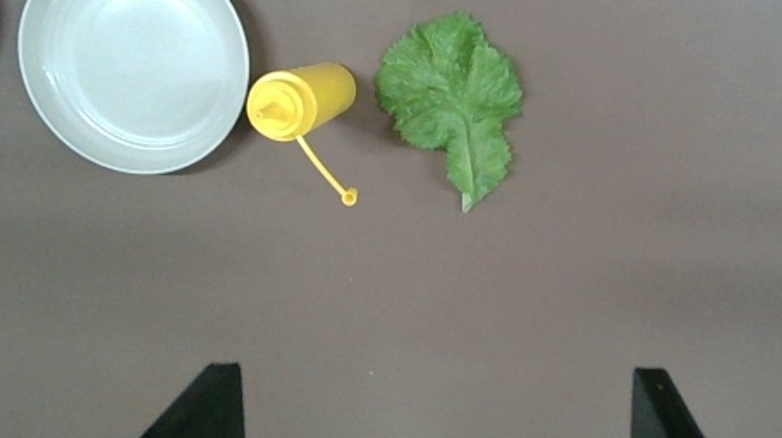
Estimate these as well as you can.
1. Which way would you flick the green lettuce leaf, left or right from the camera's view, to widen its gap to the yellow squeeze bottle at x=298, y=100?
right
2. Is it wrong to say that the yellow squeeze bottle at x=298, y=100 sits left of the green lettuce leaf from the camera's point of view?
no
